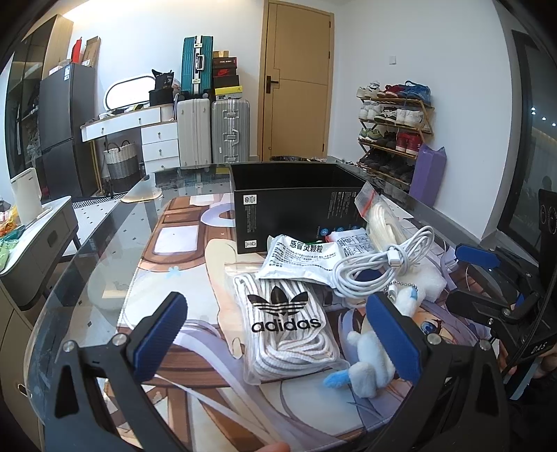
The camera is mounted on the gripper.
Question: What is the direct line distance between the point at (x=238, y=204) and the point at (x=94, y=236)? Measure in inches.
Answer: Approx. 10.0 in

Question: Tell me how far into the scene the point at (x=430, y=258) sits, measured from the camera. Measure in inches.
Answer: Approx. 9.4 in

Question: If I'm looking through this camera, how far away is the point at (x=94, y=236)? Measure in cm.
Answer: Approx. 24.3 cm

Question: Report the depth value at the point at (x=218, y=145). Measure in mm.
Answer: Approx. 1750 mm

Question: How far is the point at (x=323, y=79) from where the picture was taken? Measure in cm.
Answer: Approx. 210.3 cm

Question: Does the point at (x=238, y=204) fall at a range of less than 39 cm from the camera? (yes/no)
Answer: Yes

